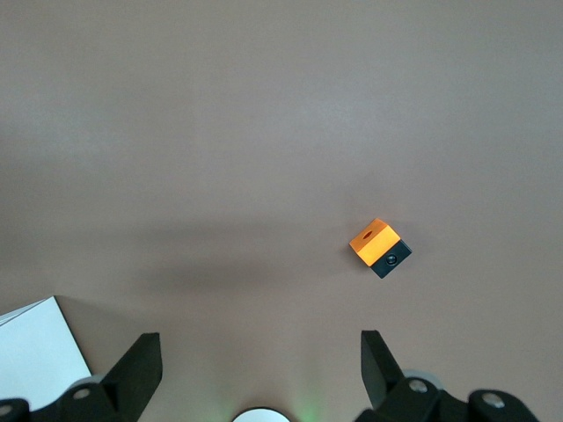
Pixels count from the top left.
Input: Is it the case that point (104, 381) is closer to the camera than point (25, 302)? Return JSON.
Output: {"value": true}
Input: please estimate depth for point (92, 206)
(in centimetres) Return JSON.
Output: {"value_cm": 64.1}
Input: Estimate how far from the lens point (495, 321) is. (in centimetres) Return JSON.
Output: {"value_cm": 67.4}
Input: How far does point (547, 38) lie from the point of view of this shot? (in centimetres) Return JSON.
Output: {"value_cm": 59.1}
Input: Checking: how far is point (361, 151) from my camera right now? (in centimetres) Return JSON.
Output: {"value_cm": 62.4}
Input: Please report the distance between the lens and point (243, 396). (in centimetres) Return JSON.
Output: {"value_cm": 70.2}
